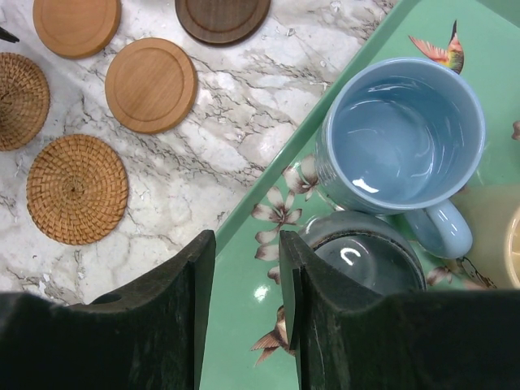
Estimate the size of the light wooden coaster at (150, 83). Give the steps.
Physical size ~ 8.7 cm
Opposite edges: (118, 118), (183, 53)
Size in the image = sqrt((183 - 118)**2 + (118 - 53)**2) = 92 px
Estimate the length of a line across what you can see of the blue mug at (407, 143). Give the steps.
Physical size ~ 8.9 cm
Opposite edges: (332, 104), (469, 176)
Size in the image = sqrt((469 - 332)**2 + (176 - 104)**2) = 155 px
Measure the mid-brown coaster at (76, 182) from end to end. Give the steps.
Physical size ~ 10.5 cm
Opposite edges: (77, 135), (77, 244)
Size in the image = 244 - 135 = 109 px
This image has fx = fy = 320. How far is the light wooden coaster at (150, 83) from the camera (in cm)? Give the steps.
Distance = focal length * physical size / size in the image = 320 * 8.7 / 92 = 30.3 cm
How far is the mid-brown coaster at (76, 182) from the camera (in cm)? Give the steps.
Distance = focal length * physical size / size in the image = 320 * 10.5 / 109 = 30.8 cm
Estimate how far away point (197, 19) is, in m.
0.29
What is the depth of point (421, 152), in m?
0.26
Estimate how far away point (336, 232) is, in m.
0.19
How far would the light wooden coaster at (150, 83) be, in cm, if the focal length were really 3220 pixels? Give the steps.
Distance = focal length * physical size / size in the image = 3220 * 8.7 / 92 = 304.5 cm
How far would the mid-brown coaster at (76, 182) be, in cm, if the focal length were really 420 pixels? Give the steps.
Distance = focal length * physical size / size in the image = 420 * 10.5 / 109 = 40.5 cm
